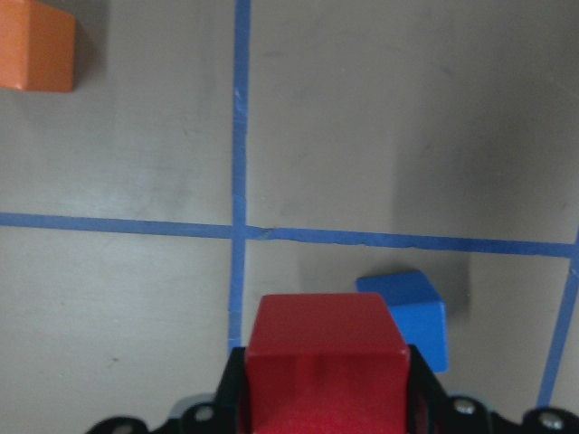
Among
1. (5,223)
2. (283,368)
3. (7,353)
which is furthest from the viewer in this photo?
(7,353)

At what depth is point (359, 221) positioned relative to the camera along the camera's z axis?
29.3 centimetres

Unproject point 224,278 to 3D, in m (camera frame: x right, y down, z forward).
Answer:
(-0.049, 0.045, 0.308)

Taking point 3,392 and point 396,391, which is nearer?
point 396,391

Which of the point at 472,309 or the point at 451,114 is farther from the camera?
the point at 472,309

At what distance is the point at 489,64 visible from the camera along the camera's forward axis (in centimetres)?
26.5

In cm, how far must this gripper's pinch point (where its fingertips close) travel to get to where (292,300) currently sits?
2.8

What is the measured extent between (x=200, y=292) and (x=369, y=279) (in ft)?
0.407

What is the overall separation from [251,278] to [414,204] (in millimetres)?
127

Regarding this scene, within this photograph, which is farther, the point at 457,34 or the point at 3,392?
the point at 3,392

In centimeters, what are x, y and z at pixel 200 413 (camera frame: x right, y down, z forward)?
(-2.4, 5.1, 10.9)

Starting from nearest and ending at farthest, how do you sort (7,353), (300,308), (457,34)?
(300,308) < (457,34) < (7,353)

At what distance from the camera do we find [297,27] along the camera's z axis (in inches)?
10.43

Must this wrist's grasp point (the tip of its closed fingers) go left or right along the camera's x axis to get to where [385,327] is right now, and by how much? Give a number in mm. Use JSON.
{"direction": "right", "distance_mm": 20}

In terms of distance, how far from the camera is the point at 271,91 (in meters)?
0.275

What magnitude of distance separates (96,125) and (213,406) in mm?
234

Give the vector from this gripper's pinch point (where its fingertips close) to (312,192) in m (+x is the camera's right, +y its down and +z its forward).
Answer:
(0.003, -0.075, 0.130)

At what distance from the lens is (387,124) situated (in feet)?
0.908

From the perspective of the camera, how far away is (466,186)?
11.19 inches

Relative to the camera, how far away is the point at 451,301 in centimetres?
30.4

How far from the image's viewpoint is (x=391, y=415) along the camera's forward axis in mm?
129

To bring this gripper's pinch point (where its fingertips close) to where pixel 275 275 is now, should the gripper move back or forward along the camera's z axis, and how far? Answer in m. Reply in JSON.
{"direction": "forward", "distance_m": 0.146}

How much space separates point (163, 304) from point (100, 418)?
0.119 meters

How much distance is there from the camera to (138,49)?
0.272 m

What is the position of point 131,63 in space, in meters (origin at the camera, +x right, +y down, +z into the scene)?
(-0.104, -0.100, 0.274)

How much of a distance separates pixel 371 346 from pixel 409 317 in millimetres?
137

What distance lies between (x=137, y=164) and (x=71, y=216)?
6.5 centimetres
